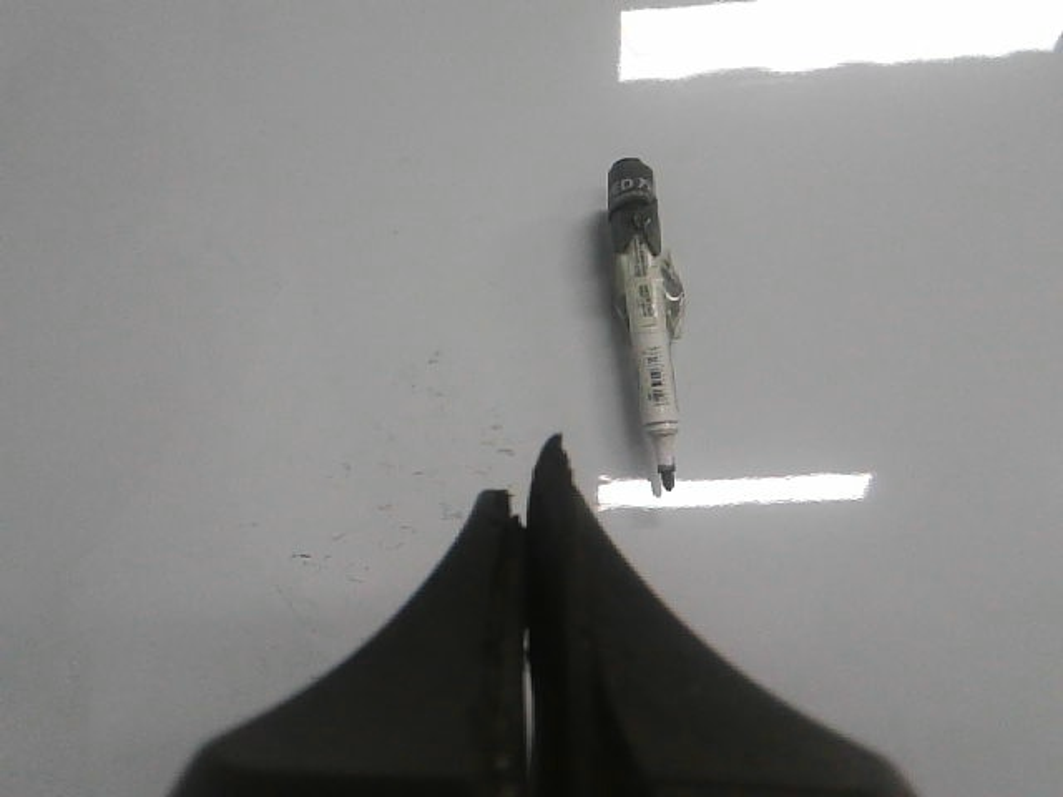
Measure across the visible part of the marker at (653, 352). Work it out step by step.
True size ≈ 13.3 cm
Edges: (638, 160), (664, 486)
Size in the image = √((664 − 638)² + (486 − 160)²) = 327 px
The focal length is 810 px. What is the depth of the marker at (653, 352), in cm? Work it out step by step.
Distance from the camera = focal length × true size / size in the image = 810 × 13.3 / 327 = 32.9 cm
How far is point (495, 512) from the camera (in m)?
0.119
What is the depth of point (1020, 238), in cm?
35.3
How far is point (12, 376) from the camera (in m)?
0.347
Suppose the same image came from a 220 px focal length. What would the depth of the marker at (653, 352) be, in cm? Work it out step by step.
Distance from the camera = focal length × true size / size in the image = 220 × 13.3 / 327 = 8.9 cm
